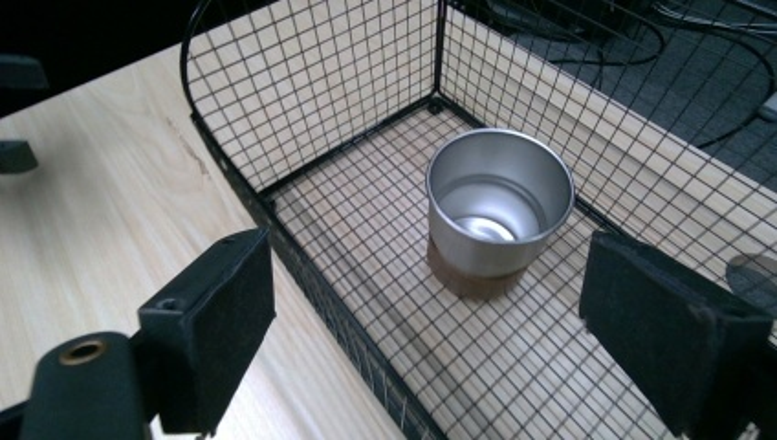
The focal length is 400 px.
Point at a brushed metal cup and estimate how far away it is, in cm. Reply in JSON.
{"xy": [501, 187], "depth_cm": 26.5}
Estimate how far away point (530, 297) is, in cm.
27.0
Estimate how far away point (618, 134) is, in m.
0.342
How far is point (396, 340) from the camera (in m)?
0.259
